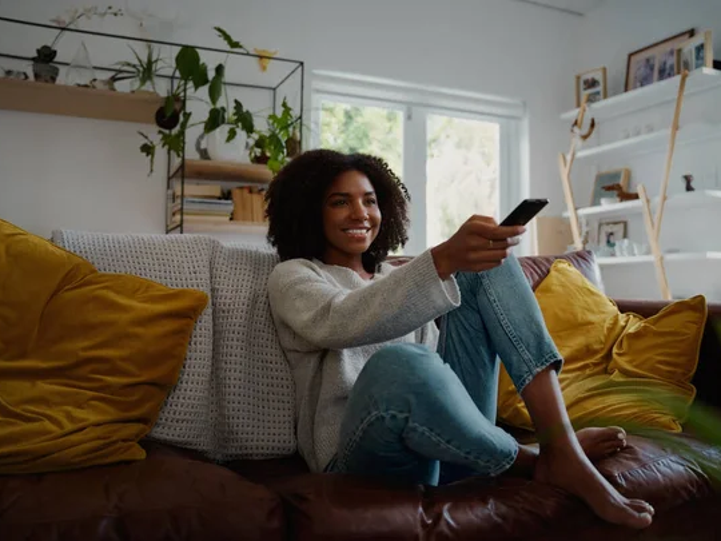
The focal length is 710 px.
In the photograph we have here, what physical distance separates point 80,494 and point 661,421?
1.20 meters

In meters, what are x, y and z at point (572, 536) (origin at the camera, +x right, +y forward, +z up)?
(0.36, 1.19, -0.45)

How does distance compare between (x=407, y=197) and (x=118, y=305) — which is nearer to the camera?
(x=118, y=305)

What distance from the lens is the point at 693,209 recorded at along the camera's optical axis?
3.89 meters

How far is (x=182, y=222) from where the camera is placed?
3.38m

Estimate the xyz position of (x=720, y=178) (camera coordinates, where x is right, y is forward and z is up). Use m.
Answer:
(1.91, 3.74, 0.49)

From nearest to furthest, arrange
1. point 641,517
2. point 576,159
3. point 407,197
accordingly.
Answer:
point 641,517 → point 407,197 → point 576,159

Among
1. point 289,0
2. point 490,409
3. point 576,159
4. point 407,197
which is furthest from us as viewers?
point 576,159

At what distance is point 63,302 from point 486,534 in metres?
0.81

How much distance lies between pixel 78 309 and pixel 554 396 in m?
0.86

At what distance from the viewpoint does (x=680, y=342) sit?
5.87 feet

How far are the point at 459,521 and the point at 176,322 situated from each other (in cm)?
62

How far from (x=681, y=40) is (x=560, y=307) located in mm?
2676

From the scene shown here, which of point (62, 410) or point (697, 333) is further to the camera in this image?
point (697, 333)

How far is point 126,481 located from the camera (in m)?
1.07

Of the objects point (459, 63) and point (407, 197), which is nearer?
point (407, 197)

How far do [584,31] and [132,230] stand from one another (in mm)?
3218

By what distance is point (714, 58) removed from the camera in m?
3.82

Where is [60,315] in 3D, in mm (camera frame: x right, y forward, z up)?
(-518, 1232, -78)

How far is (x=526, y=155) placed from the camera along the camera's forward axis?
4.63 metres

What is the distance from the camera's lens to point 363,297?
1187mm

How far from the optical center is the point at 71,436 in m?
1.11

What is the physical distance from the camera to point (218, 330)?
4.81 ft
